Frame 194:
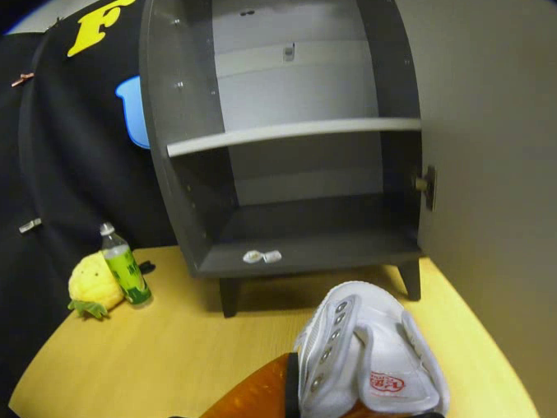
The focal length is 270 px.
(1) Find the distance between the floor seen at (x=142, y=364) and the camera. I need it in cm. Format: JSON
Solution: {"answer_cm": 31.8}
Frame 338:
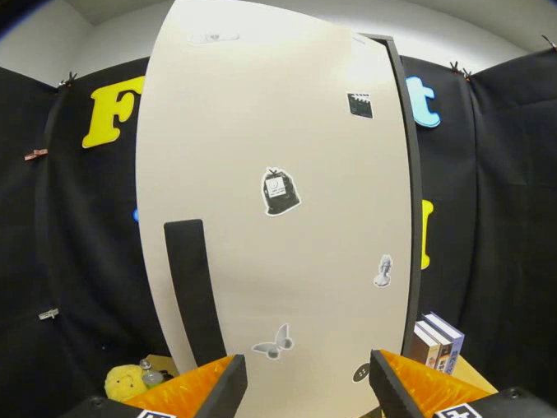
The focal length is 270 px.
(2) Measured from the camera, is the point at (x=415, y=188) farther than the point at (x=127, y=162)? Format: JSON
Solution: {"answer": false}
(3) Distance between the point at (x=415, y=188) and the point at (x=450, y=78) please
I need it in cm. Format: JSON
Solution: {"answer_cm": 93.4}
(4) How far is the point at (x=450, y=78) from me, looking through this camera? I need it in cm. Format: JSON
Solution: {"answer_cm": 82.2}
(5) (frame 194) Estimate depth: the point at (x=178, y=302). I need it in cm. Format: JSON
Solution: {"answer_cm": 47.0}
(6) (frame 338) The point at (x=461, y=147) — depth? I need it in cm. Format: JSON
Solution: {"answer_cm": 81.4}
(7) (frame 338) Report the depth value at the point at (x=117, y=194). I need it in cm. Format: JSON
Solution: {"answer_cm": 74.7}
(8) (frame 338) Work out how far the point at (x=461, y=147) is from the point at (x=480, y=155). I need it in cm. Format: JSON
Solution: {"answer_cm": 9.5}
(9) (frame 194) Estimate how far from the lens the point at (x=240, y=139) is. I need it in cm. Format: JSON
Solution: {"answer_cm": 31.0}
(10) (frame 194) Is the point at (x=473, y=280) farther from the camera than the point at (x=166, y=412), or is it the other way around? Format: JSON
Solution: {"answer": "point at (x=166, y=412)"}
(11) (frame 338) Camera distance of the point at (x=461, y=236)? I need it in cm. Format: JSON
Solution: {"answer_cm": 81.4}
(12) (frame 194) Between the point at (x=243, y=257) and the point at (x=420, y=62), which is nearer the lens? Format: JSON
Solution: {"answer": "point at (x=420, y=62)"}
